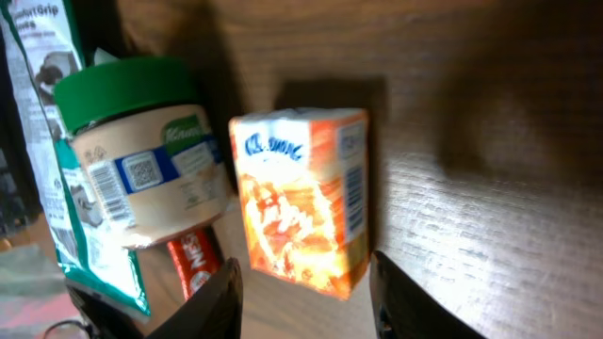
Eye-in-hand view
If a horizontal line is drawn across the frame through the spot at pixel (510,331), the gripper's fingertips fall above it.
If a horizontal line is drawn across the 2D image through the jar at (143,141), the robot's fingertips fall below it.
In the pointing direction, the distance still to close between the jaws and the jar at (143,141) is 2.1 inches.
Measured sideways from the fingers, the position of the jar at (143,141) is 2.7 inches to the left.
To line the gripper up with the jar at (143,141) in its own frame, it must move 1.0 inches up.
